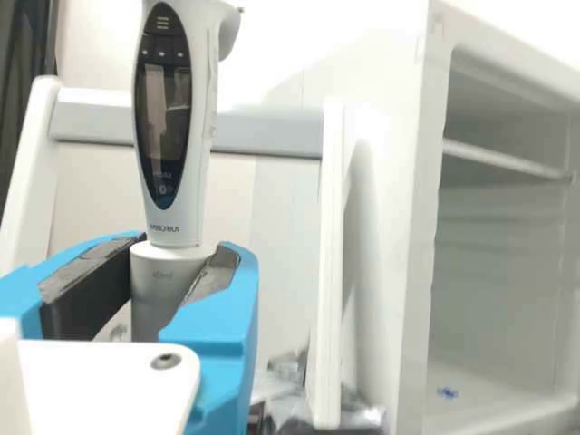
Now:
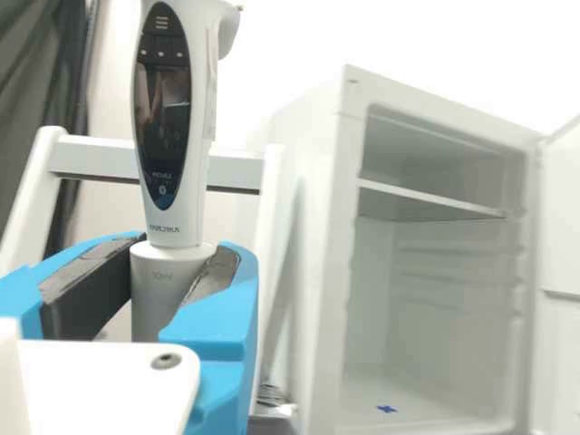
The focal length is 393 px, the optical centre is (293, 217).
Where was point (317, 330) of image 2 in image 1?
[403, 322]
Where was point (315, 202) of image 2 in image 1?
[390, 170]
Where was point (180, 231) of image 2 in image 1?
moved
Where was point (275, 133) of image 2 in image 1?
[310, 88]
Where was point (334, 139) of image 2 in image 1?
[419, 90]
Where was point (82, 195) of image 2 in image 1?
hidden
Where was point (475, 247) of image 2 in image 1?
[527, 215]
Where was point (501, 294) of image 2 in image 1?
[561, 265]
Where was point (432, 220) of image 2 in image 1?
[472, 186]
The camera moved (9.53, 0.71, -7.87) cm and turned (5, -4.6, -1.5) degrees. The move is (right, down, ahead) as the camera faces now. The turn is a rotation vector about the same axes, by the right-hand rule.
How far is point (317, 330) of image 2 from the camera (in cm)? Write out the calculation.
Match in image 1: (403, 322)
Lens distortion: small
Without the rotation = (403, 322) rotated by (-5, 4.6, 1.5) degrees = (438, 367)
Shift in x = 438 - 317 = 121 px
Pixels from centre = 438 - 293 = 145 px
Depth = (focal length * move right - pixels from centre * move ahead) / shift = (393 * 9.53 - 145 * (-7.87)) / 121 = (3745.29 - (-1141.15)) / 121 = 4886.44 / 121 = 40.4 cm
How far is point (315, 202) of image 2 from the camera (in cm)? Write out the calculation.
Match in image 1: (390, 170)
Lens distortion: small
Without the rotation = (390, 170) rotated by (-5, 4.6, 1.5) degrees = (424, 207)
Shift in x = 424 - 315 = 109 px
Pixels from centre = 424 - 293 = 131 px
Depth = (focal length * move right - pixels from centre * move ahead) / shift = (393 * 9.53 - 131 * (-7.87)) / 109 = (3745.29 - (-1030.97)) / 109 = 4776.26 / 109 = 43.8 cm
